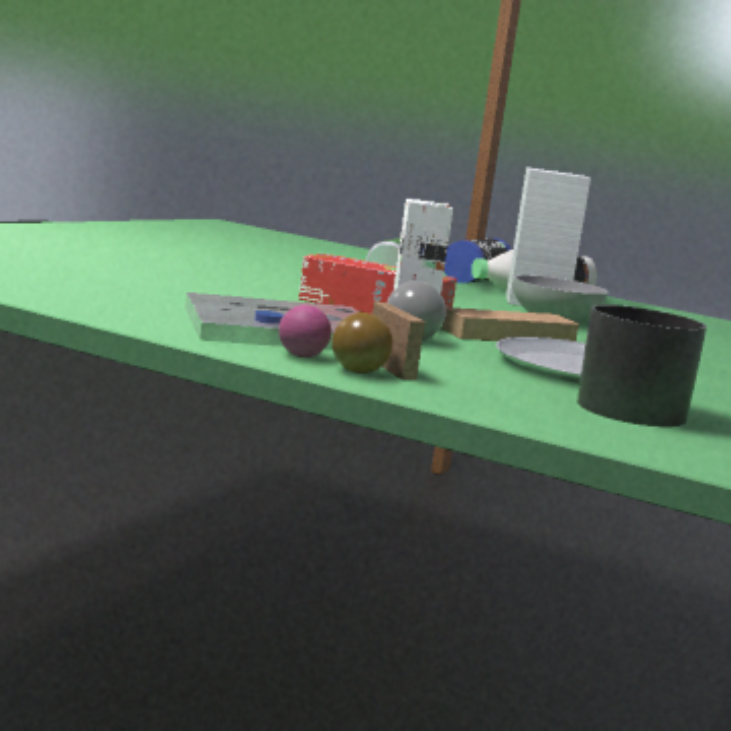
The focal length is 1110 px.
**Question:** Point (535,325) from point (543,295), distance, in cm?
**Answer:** 14.5 centimeters

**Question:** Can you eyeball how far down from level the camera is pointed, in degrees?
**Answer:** 12°

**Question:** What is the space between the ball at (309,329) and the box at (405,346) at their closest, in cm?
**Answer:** 4.6 centimeters

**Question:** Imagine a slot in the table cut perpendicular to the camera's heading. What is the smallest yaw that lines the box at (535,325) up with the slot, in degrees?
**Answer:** 22°

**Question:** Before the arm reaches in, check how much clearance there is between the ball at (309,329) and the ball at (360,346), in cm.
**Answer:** 1.3 centimeters

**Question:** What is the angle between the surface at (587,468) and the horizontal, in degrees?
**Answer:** 90°

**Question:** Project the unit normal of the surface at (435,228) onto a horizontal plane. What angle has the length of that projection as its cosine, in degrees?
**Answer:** 0°

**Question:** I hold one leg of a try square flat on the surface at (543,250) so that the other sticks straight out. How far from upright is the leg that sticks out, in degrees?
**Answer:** 90°

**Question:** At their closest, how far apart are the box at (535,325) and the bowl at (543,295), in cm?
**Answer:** 6.3 centimeters

